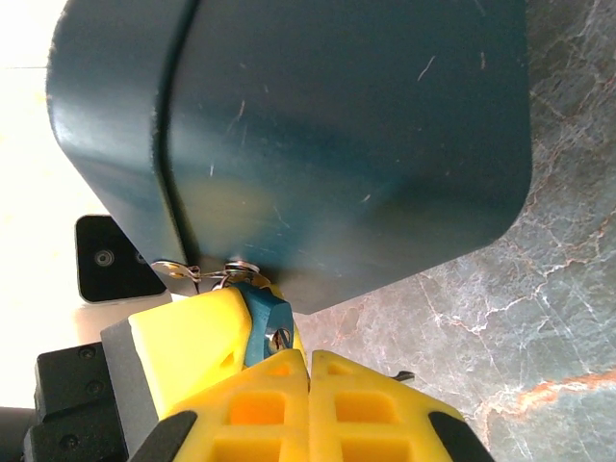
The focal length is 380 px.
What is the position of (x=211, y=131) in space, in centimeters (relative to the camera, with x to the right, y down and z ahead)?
(-1.5, -1.4, 5.6)

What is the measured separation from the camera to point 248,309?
0.12 m

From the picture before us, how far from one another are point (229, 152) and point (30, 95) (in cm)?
81.5

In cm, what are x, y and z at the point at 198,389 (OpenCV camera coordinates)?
(-3.3, 4.7, 10.9)

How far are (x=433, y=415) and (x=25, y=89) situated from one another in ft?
2.80

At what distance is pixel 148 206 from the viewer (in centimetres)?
7.3

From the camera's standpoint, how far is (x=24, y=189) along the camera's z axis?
0.64 m

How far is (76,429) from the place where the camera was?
0.447ft

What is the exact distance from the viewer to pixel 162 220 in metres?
0.08

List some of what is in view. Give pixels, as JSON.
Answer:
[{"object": "small key ring", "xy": [175, 269]}]

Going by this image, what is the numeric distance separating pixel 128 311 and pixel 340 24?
0.17 m

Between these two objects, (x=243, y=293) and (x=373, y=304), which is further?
(x=373, y=304)

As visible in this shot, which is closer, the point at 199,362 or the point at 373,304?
the point at 199,362

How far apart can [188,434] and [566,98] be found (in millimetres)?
122

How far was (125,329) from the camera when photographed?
12.6cm

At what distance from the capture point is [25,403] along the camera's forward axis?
1.900 ft

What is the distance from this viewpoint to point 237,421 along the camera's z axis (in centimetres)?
7.2
